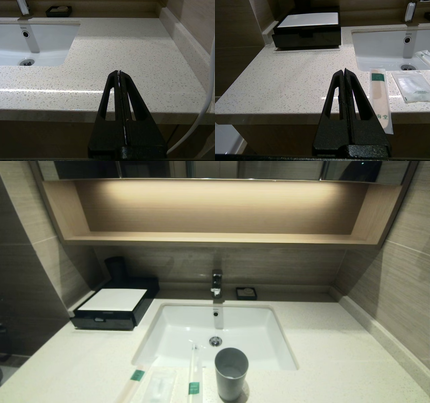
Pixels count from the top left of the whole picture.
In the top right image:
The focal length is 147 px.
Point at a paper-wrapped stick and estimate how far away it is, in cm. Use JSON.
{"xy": [380, 96], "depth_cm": 30.3}
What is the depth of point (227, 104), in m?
0.31
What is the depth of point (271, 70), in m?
0.41
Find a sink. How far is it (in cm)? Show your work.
Position in the image: (412, 44)
Endpoints: (413, 30), (414, 67)
Size in the image = sqrt((414 - 413)^2 + (67 - 30)^2) = 37 px
Real size: about 15.2 cm
Distance from the camera = focal length * real size / size in the image = 147 * 15.2 / 37 = 60.4 cm
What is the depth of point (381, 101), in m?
0.29
